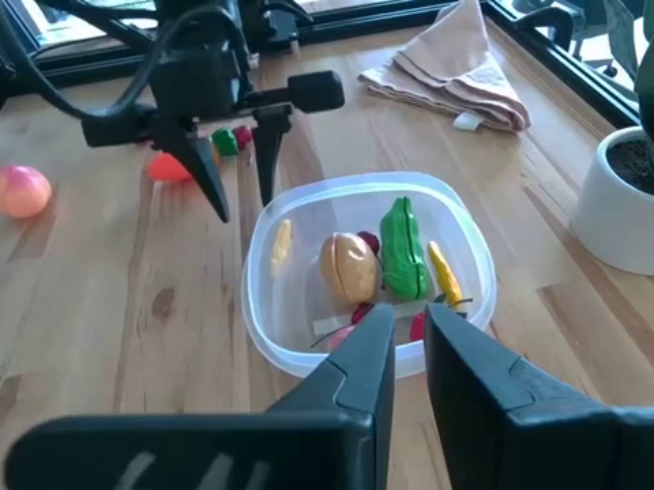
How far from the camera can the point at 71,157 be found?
0.566 meters

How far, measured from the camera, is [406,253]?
363 millimetres

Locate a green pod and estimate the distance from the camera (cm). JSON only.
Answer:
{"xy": [402, 248], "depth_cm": 36.6}

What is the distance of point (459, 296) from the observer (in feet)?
1.115

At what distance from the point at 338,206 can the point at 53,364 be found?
0.870ft

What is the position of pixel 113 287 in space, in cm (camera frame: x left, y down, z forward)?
(18.6, 3.8, 40.5)

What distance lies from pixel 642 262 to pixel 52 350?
473mm

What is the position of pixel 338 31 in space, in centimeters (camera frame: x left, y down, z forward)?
(-2.1, -35.1, 72.8)

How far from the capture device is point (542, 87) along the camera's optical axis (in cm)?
55.8

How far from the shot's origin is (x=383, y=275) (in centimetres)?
36.9

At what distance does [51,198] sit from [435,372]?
21.06 inches

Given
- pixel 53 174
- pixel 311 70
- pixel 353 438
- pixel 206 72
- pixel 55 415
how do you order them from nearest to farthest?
pixel 353 438 < pixel 206 72 < pixel 55 415 < pixel 53 174 < pixel 311 70

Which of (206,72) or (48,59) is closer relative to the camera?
(206,72)

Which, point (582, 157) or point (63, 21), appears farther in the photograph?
point (63, 21)

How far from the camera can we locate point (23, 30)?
735 mm

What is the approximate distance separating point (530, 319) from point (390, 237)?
0.428 feet

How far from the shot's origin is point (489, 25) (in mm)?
706

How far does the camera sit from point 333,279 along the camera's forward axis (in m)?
0.365
